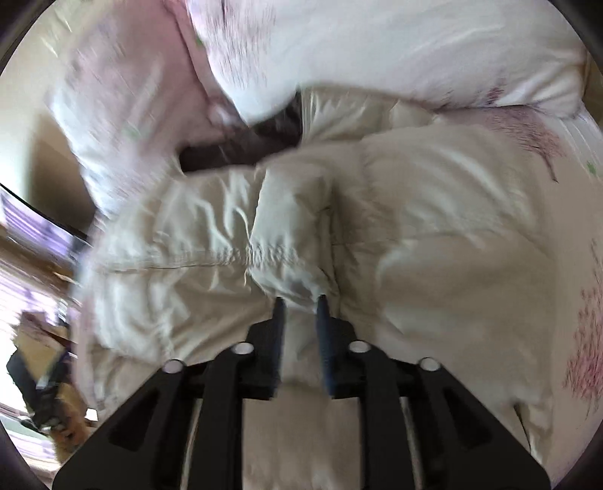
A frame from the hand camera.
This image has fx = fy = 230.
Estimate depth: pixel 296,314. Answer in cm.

12 cm

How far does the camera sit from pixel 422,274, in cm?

10 cm

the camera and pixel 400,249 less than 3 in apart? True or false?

False

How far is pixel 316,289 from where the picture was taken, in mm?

115 mm

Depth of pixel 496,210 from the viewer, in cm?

10 cm

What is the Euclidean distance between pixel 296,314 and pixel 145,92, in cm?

41 cm

